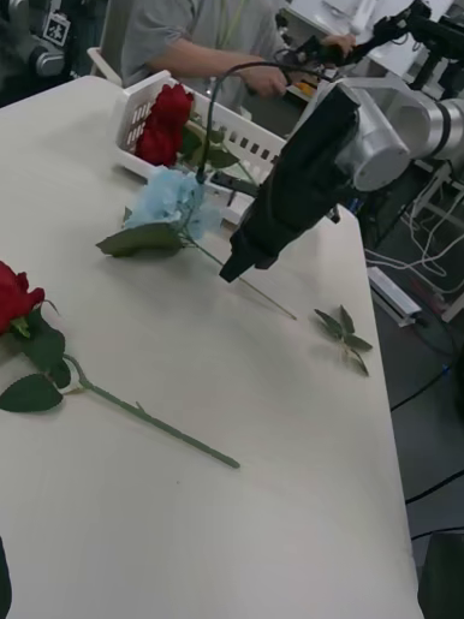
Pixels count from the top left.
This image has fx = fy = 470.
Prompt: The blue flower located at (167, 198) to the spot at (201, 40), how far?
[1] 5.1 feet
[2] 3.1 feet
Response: [2] 3.1 feet

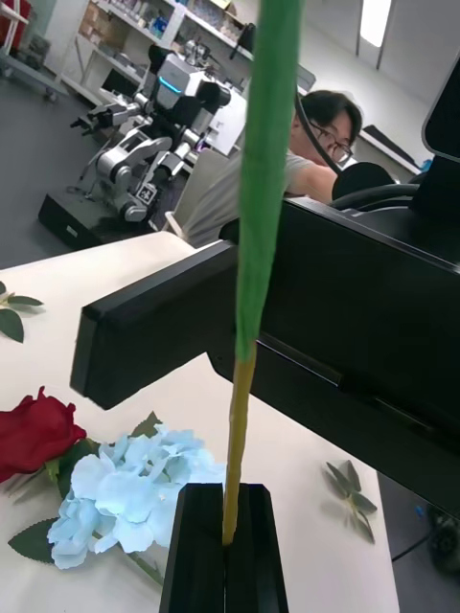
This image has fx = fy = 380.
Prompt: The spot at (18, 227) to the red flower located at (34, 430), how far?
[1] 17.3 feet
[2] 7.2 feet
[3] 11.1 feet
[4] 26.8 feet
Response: [2] 7.2 feet

